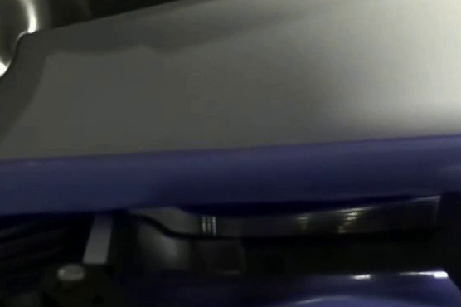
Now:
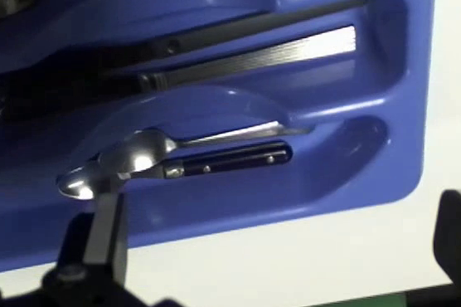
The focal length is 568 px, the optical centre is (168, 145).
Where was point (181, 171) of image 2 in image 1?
out of view
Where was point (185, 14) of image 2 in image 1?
out of view
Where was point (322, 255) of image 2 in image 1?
out of view
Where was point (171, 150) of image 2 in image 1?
out of view
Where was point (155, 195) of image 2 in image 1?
out of view
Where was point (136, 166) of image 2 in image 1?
out of view
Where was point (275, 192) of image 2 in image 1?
out of view
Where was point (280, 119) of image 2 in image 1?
out of view
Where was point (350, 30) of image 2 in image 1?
out of view
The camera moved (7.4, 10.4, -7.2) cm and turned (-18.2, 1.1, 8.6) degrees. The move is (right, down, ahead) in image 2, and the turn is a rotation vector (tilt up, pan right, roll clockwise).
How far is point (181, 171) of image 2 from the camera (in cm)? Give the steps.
In image 1: out of view, so can't triangulate
Depth ≈ 35.8 cm
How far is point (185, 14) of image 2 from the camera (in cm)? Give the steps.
In image 1: out of view, so can't triangulate
Depth ≈ 29.7 cm
